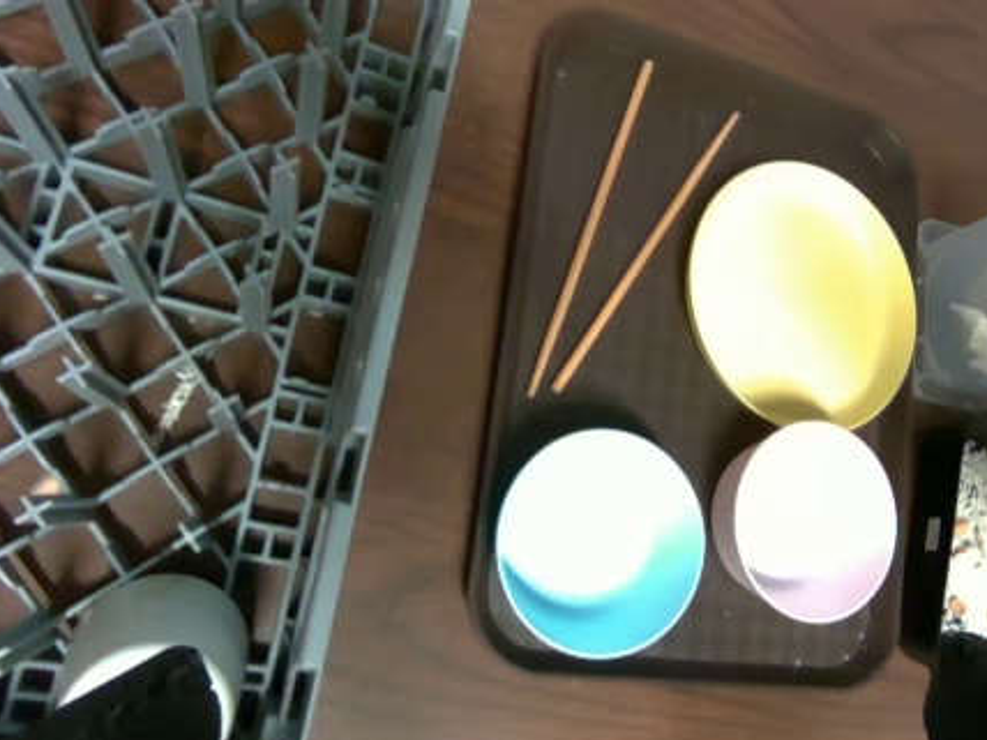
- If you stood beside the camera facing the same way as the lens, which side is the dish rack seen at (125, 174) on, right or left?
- left
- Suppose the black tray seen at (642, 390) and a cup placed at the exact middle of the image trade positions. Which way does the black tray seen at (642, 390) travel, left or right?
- left
